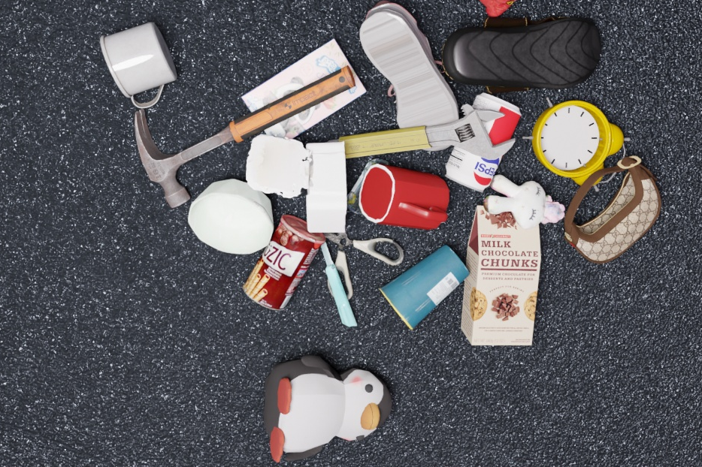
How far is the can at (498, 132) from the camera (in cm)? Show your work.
Edge pixels: (501, 99), (463, 185)
Real size parallel to the image plane ≈ 13.8 cm
Size in the image = √((501 − 463)² + (185 − 99)²) = 94 px
Focal length ≈ 690 px
Distance = focal length × real size ÷ size in the image = 690 × 13.8 ÷ 94 = 101.3 cm
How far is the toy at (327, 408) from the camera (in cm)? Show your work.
Edge pixels: (264, 408), (391, 408)
Real size parallel to the image plane ≈ 19.0 cm
Size in the image = 391 − 264 = 127 px
Distance = focal length × real size ÷ size in the image = 690 × 19.0 ÷ 127 = 103.2 cm
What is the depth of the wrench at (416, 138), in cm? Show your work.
Edge pixels: (339, 138), (513, 139)
Real size parallel to the image plane ≈ 24.5 cm
Size in the image = √((513 − 339)² + (139 − 138)²) = 174 px
Distance = focal length × real size ÷ size in the image = 690 × 24.5 ÷ 174 = 97.2 cm
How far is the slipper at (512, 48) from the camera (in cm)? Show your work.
Edge pixels: (442, 63), (601, 50)
Real size parallel to the image plane ≈ 22.9 cm
Size in the image = √((601 − 442)² + (63 − 50)²) = 160 px
Distance = focal length × real size ÷ size in the image = 690 × 22.9 ÷ 160 = 98.8 cm
